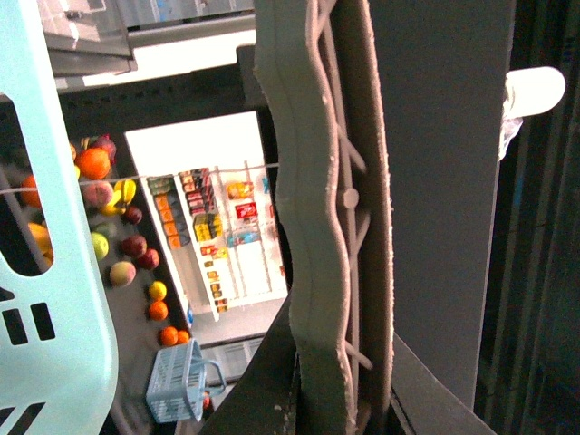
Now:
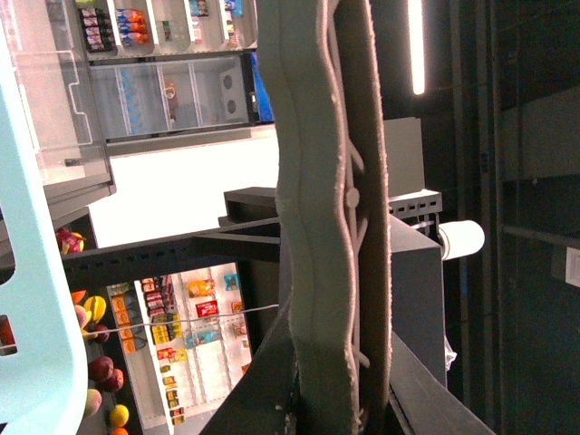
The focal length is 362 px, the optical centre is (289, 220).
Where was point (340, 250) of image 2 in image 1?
moved
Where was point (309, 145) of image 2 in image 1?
moved
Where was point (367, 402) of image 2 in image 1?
on the gripper
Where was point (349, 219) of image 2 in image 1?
moved
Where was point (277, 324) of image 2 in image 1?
on the gripper
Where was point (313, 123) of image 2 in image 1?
moved
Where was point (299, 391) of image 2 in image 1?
on the gripper
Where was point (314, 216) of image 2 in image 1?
moved
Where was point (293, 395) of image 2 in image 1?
on the gripper
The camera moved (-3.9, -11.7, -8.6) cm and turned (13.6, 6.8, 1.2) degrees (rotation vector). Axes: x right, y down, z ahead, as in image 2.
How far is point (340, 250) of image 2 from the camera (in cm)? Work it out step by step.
Match in image 1: it moved, so can't triangulate
Estimated depth ≈ 6.5 cm
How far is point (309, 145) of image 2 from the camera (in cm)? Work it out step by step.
Match in image 1: it moved, so can't triangulate
Estimated depth ≈ 6.5 cm
